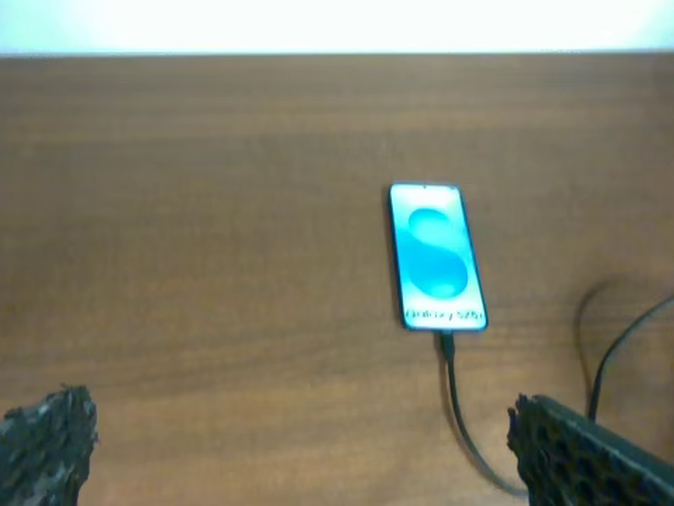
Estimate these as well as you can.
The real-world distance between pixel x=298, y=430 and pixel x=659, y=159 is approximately 526mm.
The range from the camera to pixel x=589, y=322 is 426mm.
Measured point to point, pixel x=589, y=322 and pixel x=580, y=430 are 396mm apart.
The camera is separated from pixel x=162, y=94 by 519mm.
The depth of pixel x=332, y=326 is 392mm.
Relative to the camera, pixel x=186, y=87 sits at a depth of 531mm.
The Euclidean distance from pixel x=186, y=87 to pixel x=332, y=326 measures 342mm.
